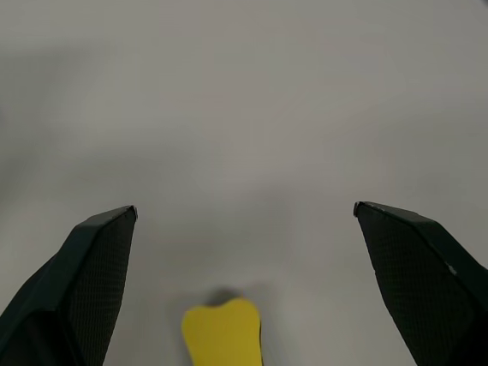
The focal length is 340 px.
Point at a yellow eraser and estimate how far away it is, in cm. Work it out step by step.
Position in the image: (220, 333)
Endpoints: (190, 355), (259, 340)
Size in pixels = sqrt((259 - 190)^2 + (355 - 340)^2) = 71 px
True size ≈ 3.0 cm
Depth = focal length * true size / size in pixels = 340 * 3.0 / 71 = 14.4 cm
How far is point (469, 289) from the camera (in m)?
0.060
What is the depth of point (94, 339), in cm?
7.0
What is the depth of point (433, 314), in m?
0.068
